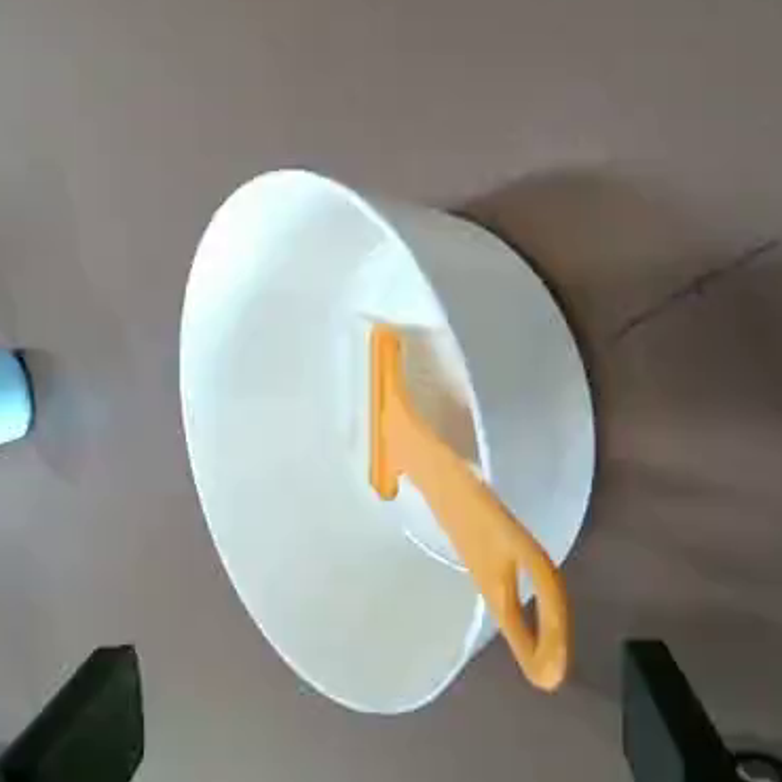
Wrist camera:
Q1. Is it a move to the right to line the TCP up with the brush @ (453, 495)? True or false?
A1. true

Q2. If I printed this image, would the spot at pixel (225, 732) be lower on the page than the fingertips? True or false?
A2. true

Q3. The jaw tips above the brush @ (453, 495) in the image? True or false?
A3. false

